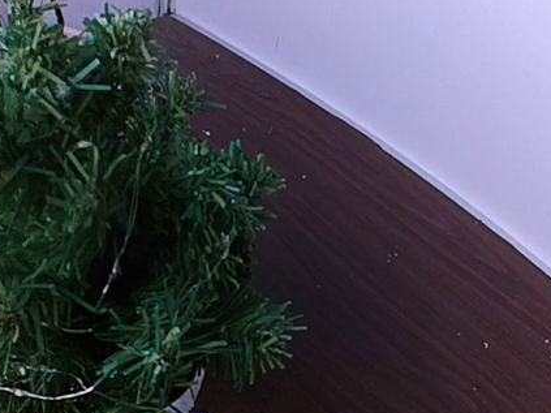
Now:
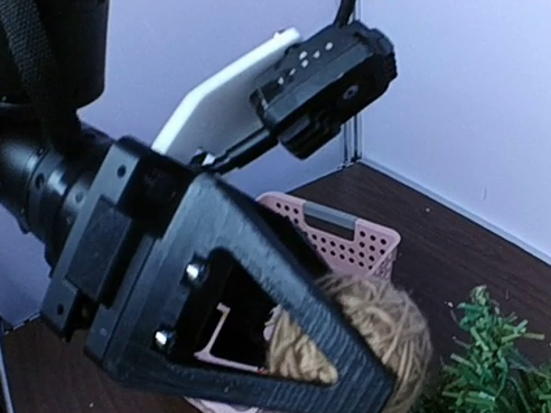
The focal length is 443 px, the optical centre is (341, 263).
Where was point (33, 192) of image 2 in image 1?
moved
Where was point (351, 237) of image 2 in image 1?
hidden
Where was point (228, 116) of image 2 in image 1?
out of view
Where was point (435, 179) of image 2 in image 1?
[234, 31]
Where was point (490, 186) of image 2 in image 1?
[281, 36]
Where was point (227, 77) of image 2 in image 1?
moved
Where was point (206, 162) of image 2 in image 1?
moved
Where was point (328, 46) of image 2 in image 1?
moved
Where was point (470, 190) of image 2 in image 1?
[264, 41]
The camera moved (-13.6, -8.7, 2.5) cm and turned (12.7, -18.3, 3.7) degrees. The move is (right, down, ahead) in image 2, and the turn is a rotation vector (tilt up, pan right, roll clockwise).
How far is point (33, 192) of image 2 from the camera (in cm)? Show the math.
Match in image 1: it moved, so can't triangulate
Estimated depth: about 14.6 cm
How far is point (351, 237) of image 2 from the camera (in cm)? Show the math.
Match in image 1: hidden, so can't triangulate
Estimated depth: about 55.9 cm
